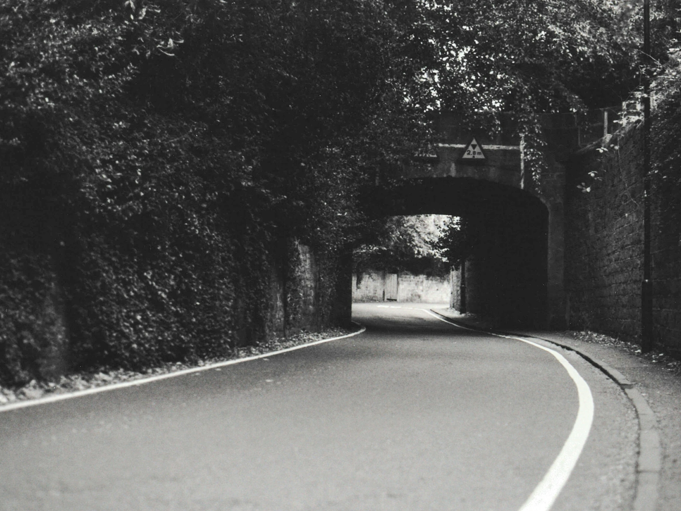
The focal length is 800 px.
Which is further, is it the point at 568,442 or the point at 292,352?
the point at 292,352

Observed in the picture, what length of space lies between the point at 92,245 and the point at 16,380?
194 cm

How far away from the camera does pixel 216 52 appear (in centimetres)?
1160

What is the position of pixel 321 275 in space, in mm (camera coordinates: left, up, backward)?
(489, -506, -20338)

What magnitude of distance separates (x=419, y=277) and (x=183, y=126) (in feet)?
165

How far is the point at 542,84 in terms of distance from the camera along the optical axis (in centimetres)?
2080

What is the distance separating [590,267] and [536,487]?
15.3m

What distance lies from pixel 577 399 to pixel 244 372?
406 centimetres

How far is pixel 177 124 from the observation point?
10683 millimetres

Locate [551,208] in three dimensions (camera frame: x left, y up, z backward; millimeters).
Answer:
(-5768, 1283, -21757)

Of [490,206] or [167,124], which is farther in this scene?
[490,206]

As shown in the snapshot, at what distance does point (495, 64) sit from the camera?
19.0 metres

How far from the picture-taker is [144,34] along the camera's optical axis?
32.3ft

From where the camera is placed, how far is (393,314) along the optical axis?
118 ft

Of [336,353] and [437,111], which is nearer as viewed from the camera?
[336,353]

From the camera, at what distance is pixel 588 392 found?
29.7ft

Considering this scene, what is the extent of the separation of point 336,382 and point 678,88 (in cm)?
649

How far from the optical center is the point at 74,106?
850 centimetres

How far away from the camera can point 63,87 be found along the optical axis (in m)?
8.16

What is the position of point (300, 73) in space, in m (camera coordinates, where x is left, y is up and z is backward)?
(0.69, 3.11, -13.67)

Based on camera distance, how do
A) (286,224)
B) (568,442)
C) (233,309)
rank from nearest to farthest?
(568,442)
(233,309)
(286,224)

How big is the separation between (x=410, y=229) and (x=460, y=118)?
2990 centimetres

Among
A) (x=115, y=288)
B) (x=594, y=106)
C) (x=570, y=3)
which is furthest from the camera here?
(x=594, y=106)
